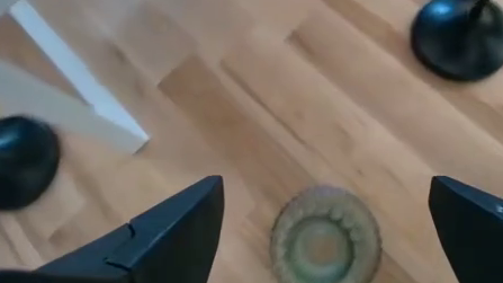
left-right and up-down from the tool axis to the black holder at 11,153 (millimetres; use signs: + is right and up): [-208, -49]
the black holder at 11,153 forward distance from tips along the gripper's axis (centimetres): 12.9
